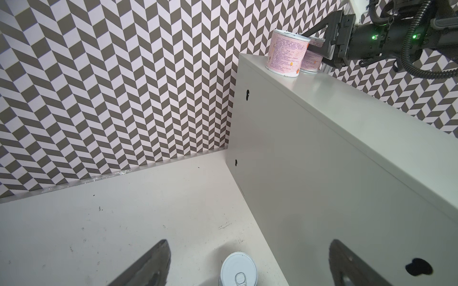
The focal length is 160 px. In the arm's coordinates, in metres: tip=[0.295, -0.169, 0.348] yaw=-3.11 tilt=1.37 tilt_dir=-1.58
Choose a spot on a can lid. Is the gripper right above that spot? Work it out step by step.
Can lid: at (239, 263)
Going straight down, the gripper lands: below the image
Offset right in the image ≈ 0.033 m
Offset up in the image ≈ 0.088 m
Image right, in the arm's axes = (cos(yaw), sin(yaw)) = (cos(-3.11), sin(-3.11)) = (-1.000, -0.032)
Image up, in the arm's axes = (-sin(yaw), cos(yaw)) = (0.032, -1.000)
Move = offset right · image right + offset up · image up = 0.033 · (-1.000, -0.032) + 0.088 · (0.032, -1.000) = (-0.030, -0.089) m
Goal = tip + move = (0.295, -0.169) + (-0.030, -0.089) = (0.265, -0.258) m
Distance to move = √((-0.030)² + (-0.089)²) = 0.094 m
Lined up (within 0.02 m)? 0.094 ≥ 0.02, so no
